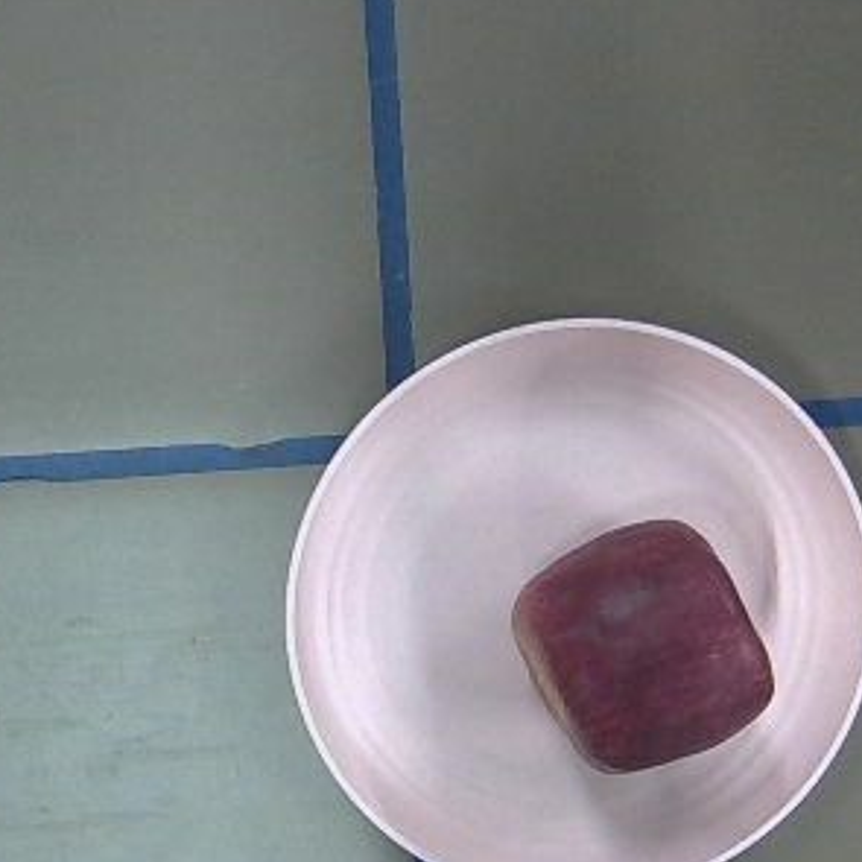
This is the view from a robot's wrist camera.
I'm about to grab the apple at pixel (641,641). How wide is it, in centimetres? 6.6 centimeters.
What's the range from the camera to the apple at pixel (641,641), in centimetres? 40.1 centimeters.
